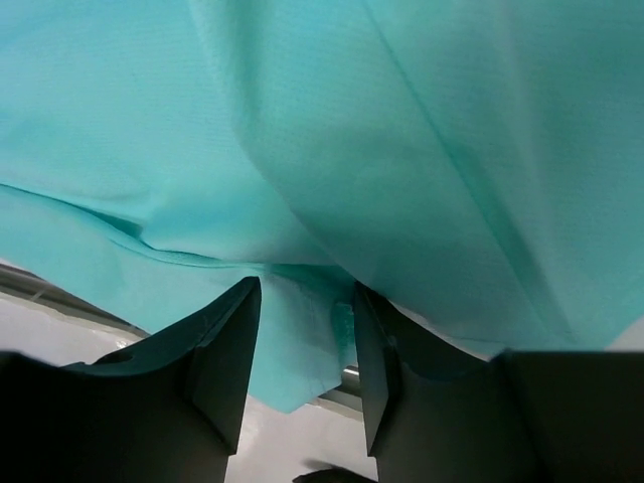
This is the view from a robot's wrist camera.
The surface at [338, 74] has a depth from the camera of 105 mm.
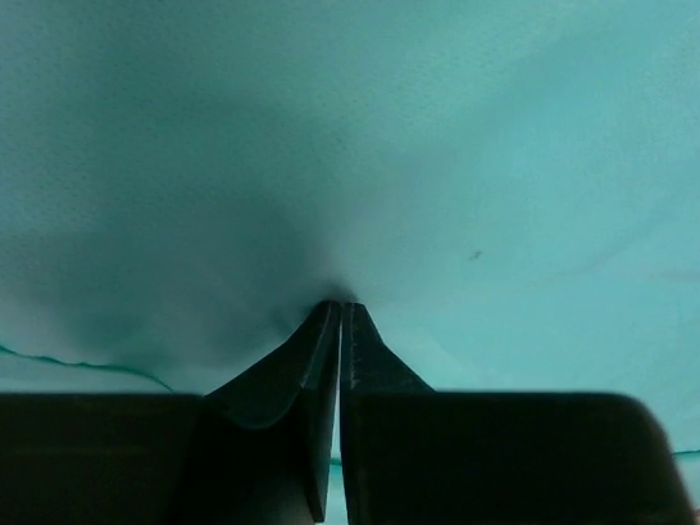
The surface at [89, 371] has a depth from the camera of 147 mm.
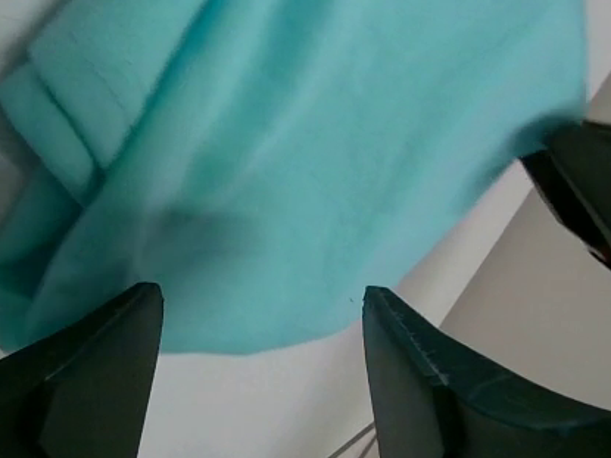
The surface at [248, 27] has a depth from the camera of 132 mm.
